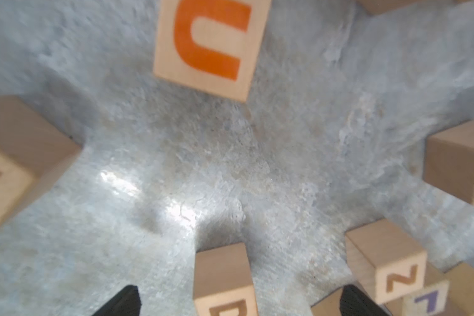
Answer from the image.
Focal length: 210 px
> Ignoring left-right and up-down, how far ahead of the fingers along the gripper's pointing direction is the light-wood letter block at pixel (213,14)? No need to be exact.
~1 centimetre
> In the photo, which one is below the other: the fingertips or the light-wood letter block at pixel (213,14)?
The fingertips
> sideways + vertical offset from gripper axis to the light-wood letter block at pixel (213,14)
Left 0.8 cm; up 9.9 cm
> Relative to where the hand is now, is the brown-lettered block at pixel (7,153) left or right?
Left
